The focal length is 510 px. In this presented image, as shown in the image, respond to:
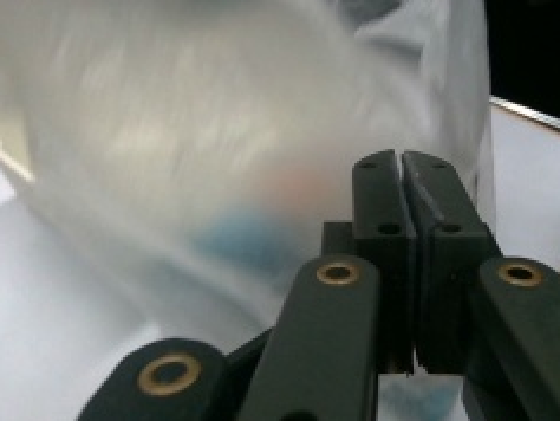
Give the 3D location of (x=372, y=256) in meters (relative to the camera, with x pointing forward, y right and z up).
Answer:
(0.085, 0.016, -0.008)

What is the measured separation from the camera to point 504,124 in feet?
1.948

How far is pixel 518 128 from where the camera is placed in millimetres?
586

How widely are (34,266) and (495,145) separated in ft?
1.553

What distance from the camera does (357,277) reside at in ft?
0.251

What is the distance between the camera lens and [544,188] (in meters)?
0.509

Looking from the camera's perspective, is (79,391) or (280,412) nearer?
(280,412)

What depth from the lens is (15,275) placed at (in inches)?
17.64

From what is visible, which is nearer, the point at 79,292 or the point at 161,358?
the point at 161,358

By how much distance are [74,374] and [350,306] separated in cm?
36.1

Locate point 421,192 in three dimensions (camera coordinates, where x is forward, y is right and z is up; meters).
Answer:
(0.099, 0.028, 0.004)

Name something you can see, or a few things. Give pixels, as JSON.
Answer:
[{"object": "bag", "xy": [216, 102]}]

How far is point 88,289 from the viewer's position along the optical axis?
1.426ft

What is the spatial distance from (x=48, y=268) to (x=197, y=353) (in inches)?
16.69

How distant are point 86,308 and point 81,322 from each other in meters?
0.013

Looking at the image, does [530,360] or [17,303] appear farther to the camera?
[17,303]

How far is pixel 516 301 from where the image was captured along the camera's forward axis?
0.066m

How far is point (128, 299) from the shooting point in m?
0.427
